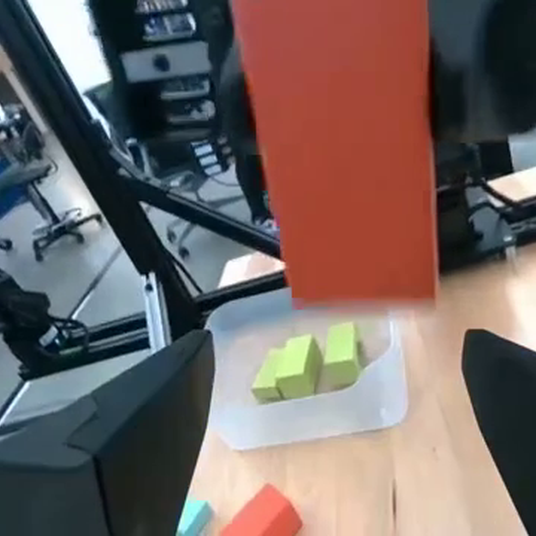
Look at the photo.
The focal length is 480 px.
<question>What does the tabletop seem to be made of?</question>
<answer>The tabletop seems to be made of light-coloured wood.</answer>
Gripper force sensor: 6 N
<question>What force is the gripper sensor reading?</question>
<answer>The gripper force sensor reads 6 N.</answer>
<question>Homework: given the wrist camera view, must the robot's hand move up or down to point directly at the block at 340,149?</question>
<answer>up</answer>
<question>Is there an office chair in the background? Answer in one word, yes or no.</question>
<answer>Yes</answer>
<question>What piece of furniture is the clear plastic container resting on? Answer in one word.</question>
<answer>Table</answer>
